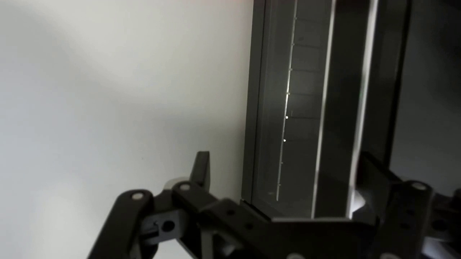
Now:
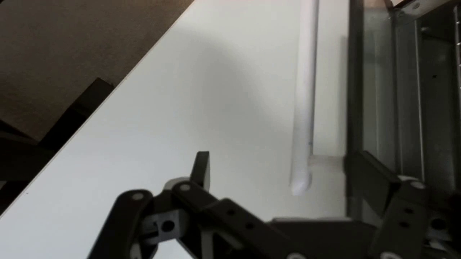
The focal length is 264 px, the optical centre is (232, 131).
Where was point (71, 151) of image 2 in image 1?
out of view
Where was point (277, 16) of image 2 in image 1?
out of view
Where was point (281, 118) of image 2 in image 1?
[125, 94]
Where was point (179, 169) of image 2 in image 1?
[14, 154]
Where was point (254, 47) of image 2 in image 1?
[85, 14]
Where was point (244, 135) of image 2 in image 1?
[83, 114]
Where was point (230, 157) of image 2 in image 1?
[70, 138]
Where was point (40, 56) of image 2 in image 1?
out of view
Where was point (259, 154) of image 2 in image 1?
[103, 132]
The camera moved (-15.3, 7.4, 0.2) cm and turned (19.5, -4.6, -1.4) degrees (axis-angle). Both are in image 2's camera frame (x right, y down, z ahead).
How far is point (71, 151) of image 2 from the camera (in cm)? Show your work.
Match in image 1: out of view, so can't triangulate
Estimated depth ~ 24.7 cm
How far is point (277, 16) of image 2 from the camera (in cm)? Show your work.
Match in image 1: out of view, so can't triangulate
Estimated depth ~ 32.5 cm
